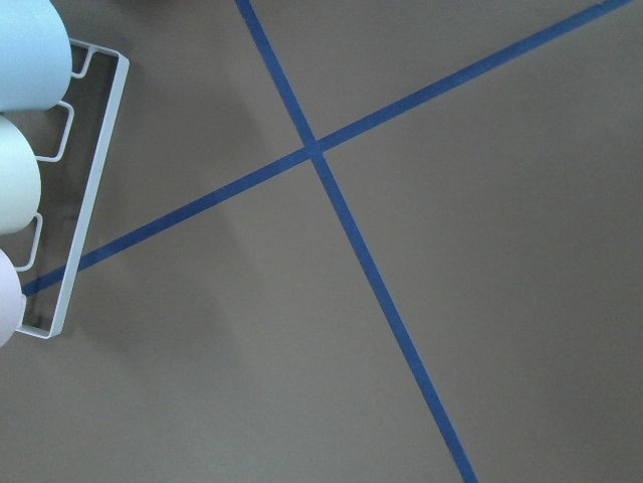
What's the camera's distance to the spot at <116, 218>? (in cm) 36.5
What's the camera's distance to the spot at <628, 172>? (in cm) 33.9
What's the camera's distance to the spot at <132, 303>? (in cm) 36.5
